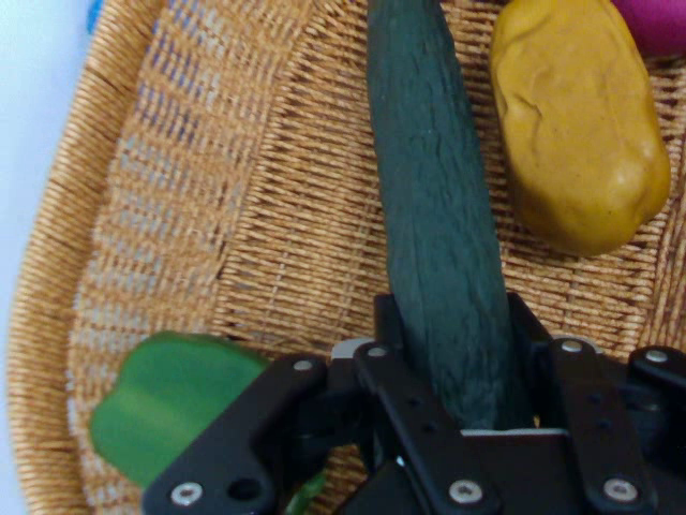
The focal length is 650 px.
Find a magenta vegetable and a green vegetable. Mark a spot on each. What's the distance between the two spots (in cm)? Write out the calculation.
Magenta vegetable: pixel (654, 23), depth ≈ 22.0 cm
Green vegetable: pixel (173, 403), depth ≈ 22.2 cm
Difference in the image plane ≈ 20.7 cm
Depth difference = 22.2 - 22.0 = 0.2 cm
Total distance = √(difference in the image plane² + depth difference²) = √(20.7² + 0.2²) = 20.7 cm
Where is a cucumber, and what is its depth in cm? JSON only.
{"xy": [434, 203], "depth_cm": 17.9}
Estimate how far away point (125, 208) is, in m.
0.274
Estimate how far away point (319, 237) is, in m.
0.285
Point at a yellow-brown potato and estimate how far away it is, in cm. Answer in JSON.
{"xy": [579, 117], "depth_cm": 20.4}
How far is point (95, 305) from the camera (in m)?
0.268
